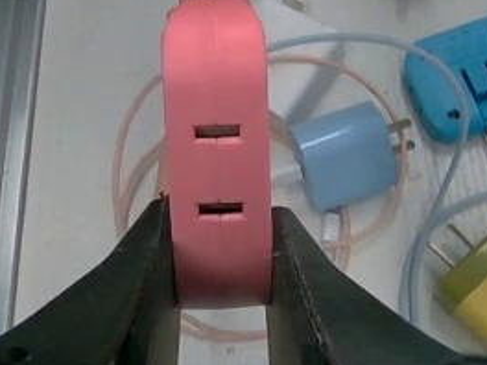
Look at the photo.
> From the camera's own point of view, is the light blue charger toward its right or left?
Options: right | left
right
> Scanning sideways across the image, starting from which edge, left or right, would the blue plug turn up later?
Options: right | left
left
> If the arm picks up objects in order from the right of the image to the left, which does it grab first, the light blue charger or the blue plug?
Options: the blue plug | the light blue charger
the blue plug
